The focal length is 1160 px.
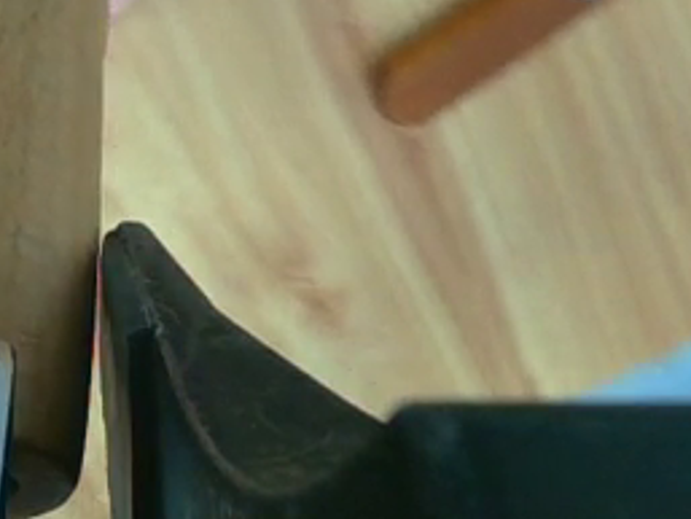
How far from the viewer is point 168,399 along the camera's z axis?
89 millimetres

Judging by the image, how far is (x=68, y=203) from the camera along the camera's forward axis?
13.2 cm

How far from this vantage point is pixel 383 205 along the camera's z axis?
1.397ft

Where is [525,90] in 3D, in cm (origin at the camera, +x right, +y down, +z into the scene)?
(5.9, -5.8, 41.4)

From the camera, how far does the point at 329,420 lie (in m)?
0.086

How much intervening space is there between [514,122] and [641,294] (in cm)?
10.2

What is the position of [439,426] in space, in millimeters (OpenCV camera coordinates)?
(3, 5, 40)

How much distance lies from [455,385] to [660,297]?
8.4 cm

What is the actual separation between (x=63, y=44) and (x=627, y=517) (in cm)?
11.9

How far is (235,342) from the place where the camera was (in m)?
0.102

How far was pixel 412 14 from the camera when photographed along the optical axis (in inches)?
15.08

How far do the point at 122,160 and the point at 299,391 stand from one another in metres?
0.302

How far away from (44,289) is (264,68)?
0.859 feet

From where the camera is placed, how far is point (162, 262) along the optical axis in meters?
0.125

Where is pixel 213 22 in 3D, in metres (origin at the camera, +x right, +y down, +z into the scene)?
(-0.041, -0.074, 0.363)

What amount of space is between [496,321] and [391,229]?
0.065 meters

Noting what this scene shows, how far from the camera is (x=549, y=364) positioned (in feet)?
1.628

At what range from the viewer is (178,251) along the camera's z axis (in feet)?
1.352
